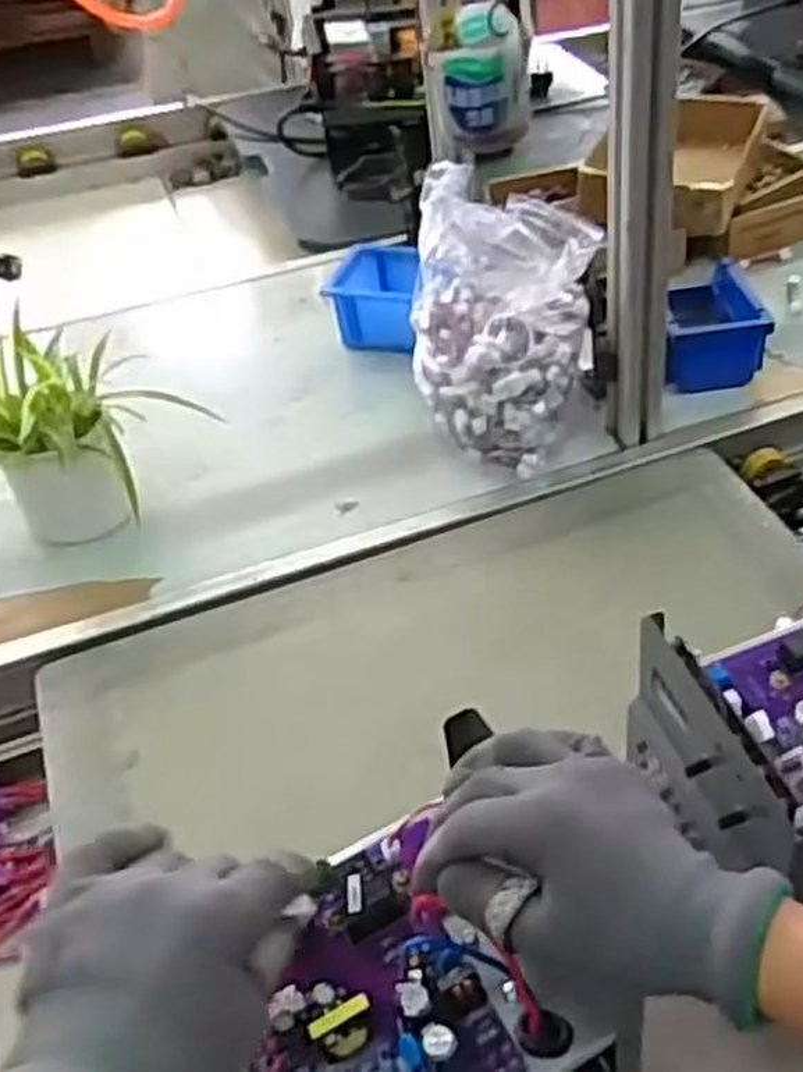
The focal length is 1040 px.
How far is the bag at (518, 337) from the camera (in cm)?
92.5
